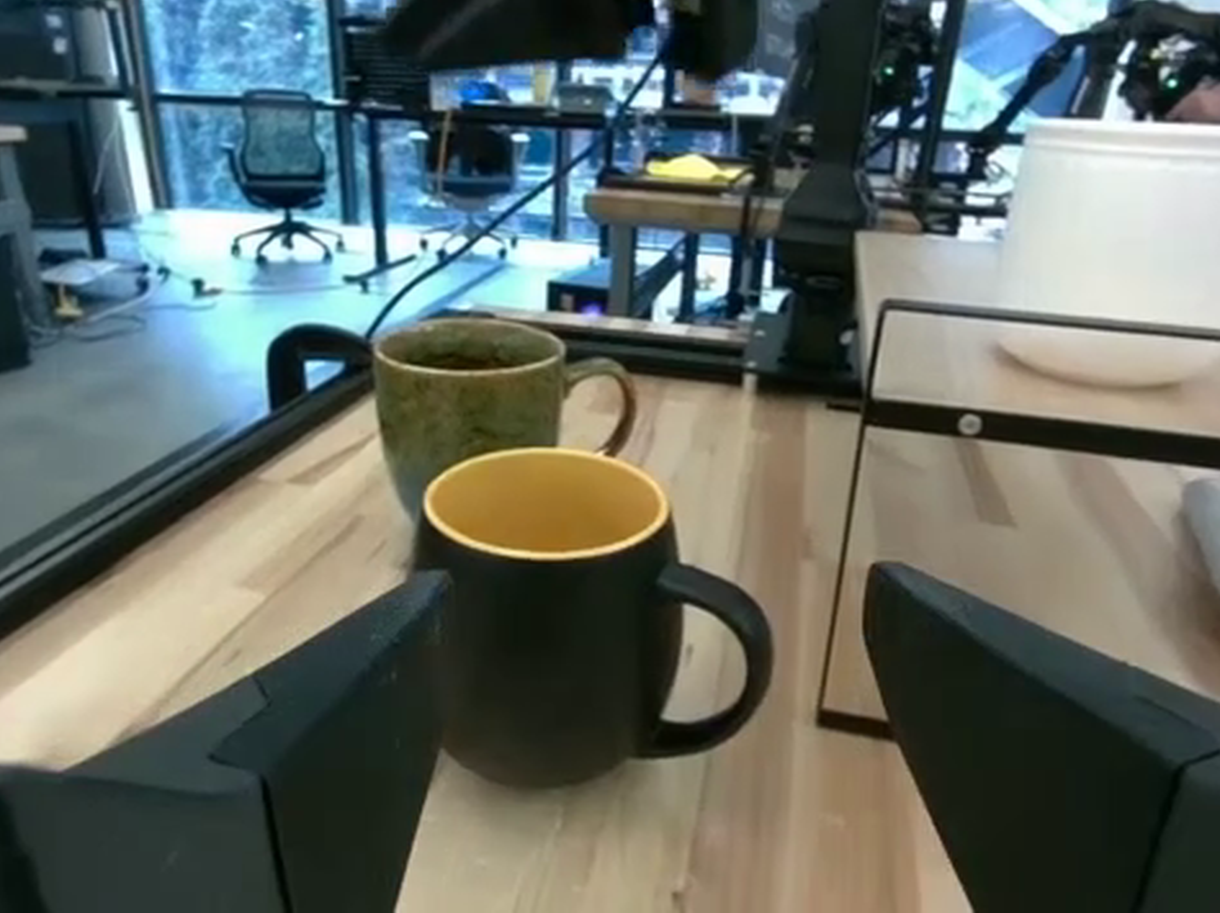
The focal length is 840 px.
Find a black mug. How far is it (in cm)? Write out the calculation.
Pixel: (546, 528)
Edges: (567, 450), (620, 762)
Apparent size = √((620 - 567)² + (762 - 450)²) = 316 px
True size ≈ 12.0 cm
Distance from the camera = focal length × true size / apparent size = 840 × 12.0 / 316 = 31.9 cm
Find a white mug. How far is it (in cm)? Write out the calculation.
Pixel: (1146, 196)
Edges: (1185, 324), (1196, 124)
Apparent size = √((1196 - 1185)² + (324 - 124)²) = 200 px
True size ≈ 6.8 cm
Distance from the camera = focal length × true size / apparent size = 840 × 6.8 / 200 = 28.6 cm
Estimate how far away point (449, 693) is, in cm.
29.0
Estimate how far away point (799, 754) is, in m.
0.34
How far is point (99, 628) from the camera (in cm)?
39.7
